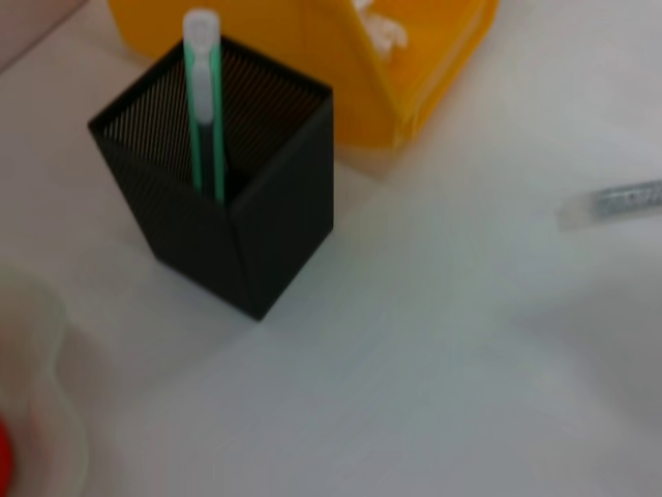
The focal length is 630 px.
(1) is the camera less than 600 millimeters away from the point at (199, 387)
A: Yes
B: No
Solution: A
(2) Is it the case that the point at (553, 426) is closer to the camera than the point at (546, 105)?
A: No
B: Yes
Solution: B
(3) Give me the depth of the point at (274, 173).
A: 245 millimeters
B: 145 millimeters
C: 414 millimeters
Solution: A
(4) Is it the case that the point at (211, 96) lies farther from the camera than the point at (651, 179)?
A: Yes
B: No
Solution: B
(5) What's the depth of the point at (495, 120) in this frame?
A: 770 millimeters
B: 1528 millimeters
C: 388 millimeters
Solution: C
